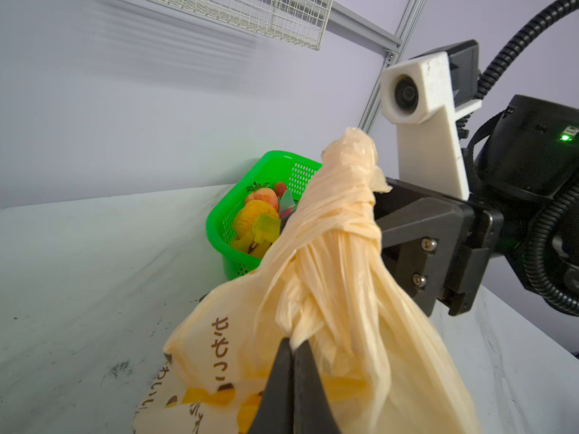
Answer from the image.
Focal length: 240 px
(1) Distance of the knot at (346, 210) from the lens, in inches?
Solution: 3.6 in
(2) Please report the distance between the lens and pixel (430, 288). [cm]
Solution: 13.7 cm
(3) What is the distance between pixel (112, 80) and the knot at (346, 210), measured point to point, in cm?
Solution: 46.9 cm
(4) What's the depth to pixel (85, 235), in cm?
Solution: 38.7 cm
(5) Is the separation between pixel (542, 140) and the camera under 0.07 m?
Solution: no
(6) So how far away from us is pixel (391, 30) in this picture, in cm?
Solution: 66.0 cm
